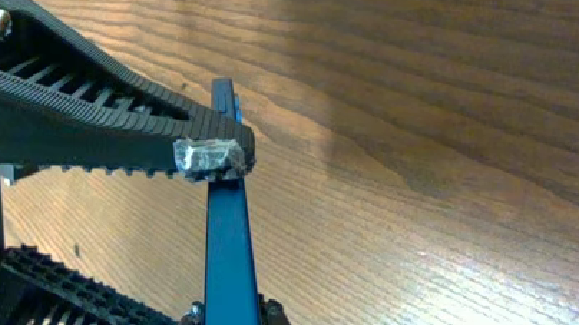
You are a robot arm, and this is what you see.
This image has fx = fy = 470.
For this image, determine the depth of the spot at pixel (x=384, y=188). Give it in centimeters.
22.3 cm

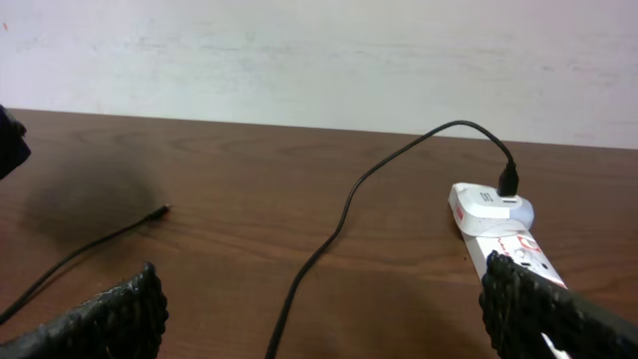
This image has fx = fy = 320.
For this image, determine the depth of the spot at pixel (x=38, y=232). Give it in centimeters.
36.3 cm

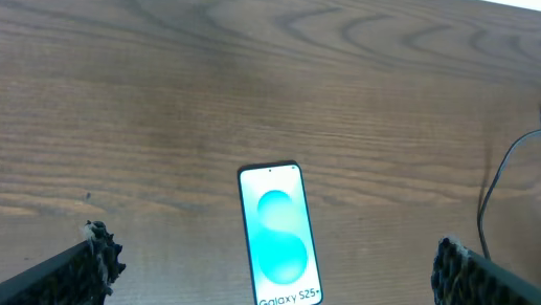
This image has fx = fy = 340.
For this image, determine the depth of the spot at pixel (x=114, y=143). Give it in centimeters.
36.6 cm

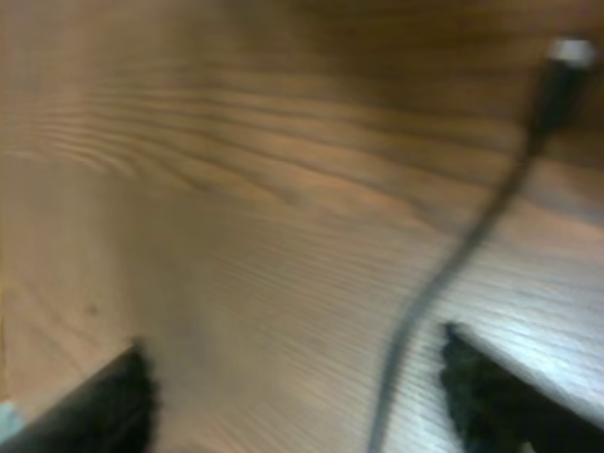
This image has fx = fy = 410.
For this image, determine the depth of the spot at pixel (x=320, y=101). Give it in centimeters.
20.4 cm

